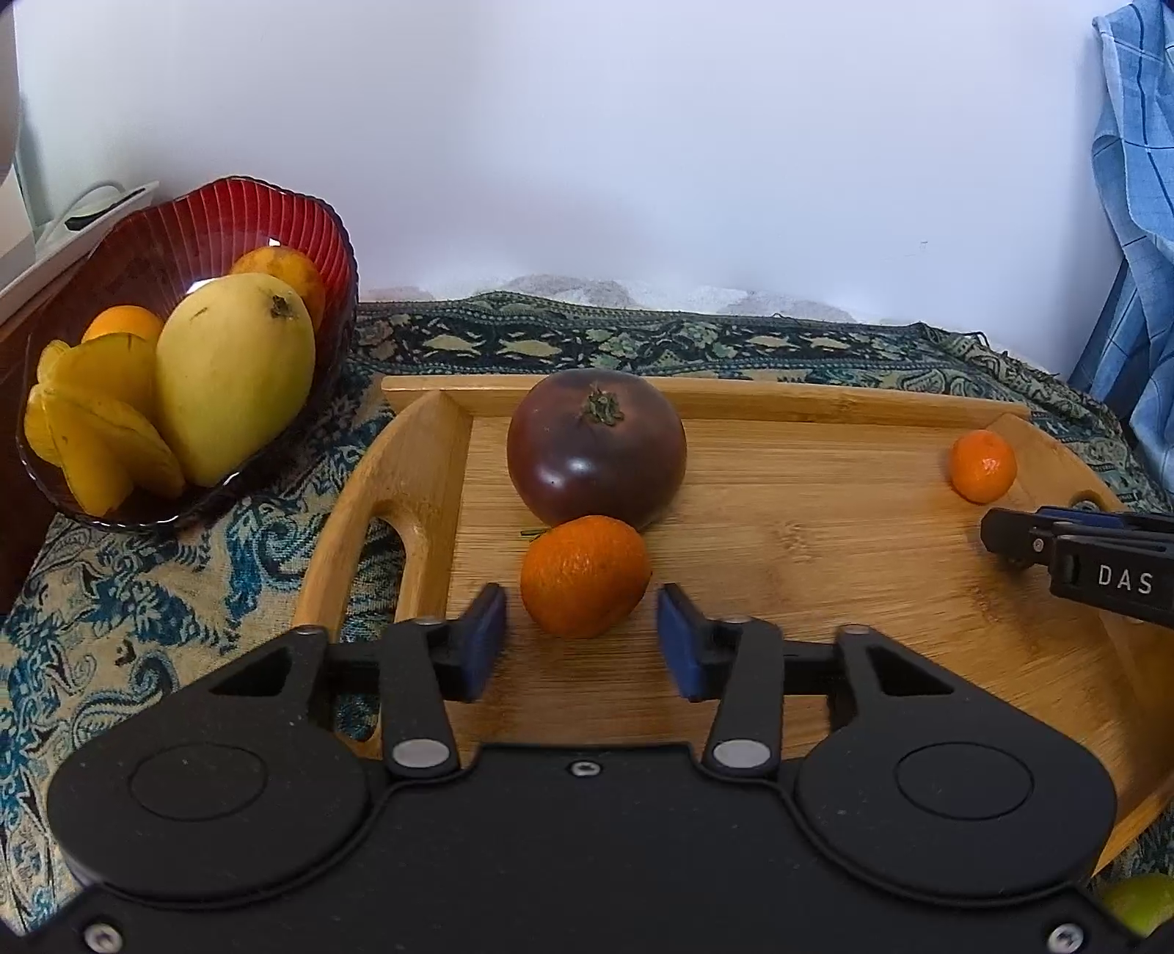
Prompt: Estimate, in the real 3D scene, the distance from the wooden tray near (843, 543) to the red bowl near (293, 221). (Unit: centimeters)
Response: 32 centimeters.

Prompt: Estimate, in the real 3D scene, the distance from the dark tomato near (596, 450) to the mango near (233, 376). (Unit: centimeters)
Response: 14 centimeters.

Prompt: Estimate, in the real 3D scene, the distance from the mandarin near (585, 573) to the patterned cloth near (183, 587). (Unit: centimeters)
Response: 17 centimeters.

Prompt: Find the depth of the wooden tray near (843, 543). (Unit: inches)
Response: 8 inches.

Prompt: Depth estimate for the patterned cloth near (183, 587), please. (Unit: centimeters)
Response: 18 centimeters.

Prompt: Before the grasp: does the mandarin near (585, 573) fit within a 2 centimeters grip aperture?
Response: No.

